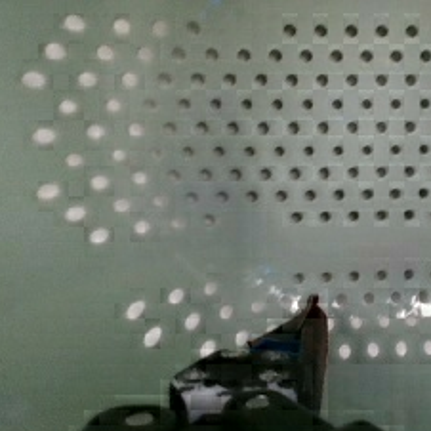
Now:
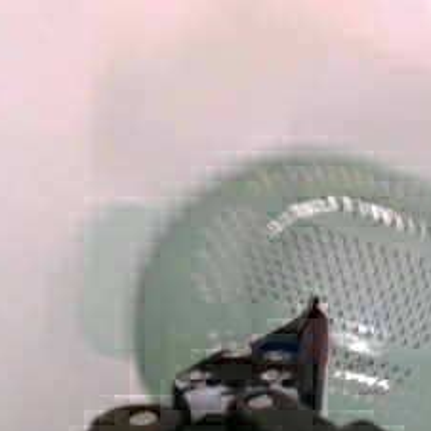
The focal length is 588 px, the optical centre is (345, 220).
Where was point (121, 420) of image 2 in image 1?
on the gripper
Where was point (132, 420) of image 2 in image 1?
on the gripper
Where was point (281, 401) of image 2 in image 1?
on the gripper
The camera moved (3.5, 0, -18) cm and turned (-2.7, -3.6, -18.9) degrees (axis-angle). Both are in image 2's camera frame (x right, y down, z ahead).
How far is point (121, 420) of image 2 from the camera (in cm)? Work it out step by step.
In image 1: it moves with the camera, so can't triangulate
Depth ≈ 9.8 cm
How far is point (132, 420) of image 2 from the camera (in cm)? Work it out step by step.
In image 1: it moves with the camera, so can't triangulate
Depth ≈ 9.8 cm
